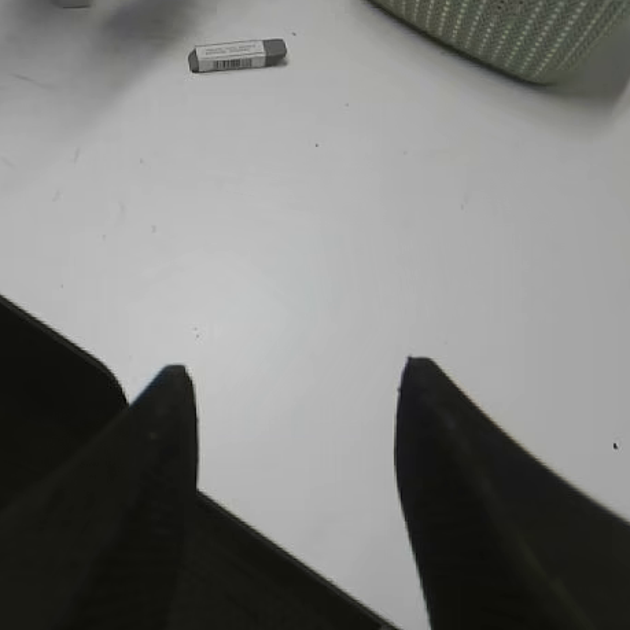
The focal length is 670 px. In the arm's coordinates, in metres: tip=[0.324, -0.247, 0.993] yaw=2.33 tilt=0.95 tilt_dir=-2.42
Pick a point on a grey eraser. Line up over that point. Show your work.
Grey eraser: pixel (238, 56)
Where the gripper would land: (265, 569)
Offset right in the image ~ -0.023 m
Offset up in the image ~ 0.306 m
Image right, in the arm's axes = (cos(yaw), sin(yaw)) = (cos(2.33), sin(2.33)) = (-0.688, 0.725)
Image up, in the arm's axes = (-sin(yaw), cos(yaw)) = (-0.725, -0.688)
Move = offset right * image right + offset up * image up = -0.023 * (-0.688, 0.725) + 0.306 * (-0.725, -0.688) = (-0.206, -0.227) m
New position = tip + move = (0.324, -0.247) + (-0.206, -0.227) = (0.118, -0.474) m
Length of the move = sqrt((-0.206)**2 + (-0.227)**2) = 0.307 m
Already lined up (within 0.02 m)? 0.307 >= 0.02, so no
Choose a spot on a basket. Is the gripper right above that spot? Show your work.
Basket: pixel (511, 13)
Where the gripper would land: (265, 569)
Offset right in the image ~ 0.147 m
Offset up in the image ~ 0.314 m
Image right, in the arm's axes = (cos(yaw), sin(yaw)) = (cos(2.33), sin(2.33)) = (-0.688, 0.725)
Image up, in the arm's axes = (-sin(yaw), cos(yaw)) = (-0.725, -0.688)
Move = offset right * image right + offset up * image up = 0.147 * (-0.688, 0.725) + 0.314 * (-0.725, -0.688) = (-0.329, -0.109) m
New position = tip + move = (0.324, -0.247) + (-0.329, -0.109) = (-0.005, -0.356) m
Length of the move = sqrt((-0.329)**2 + (-0.109)**2) = 0.347 m
Lined up (within 0.02 m)? 0.347 >= 0.02, so no
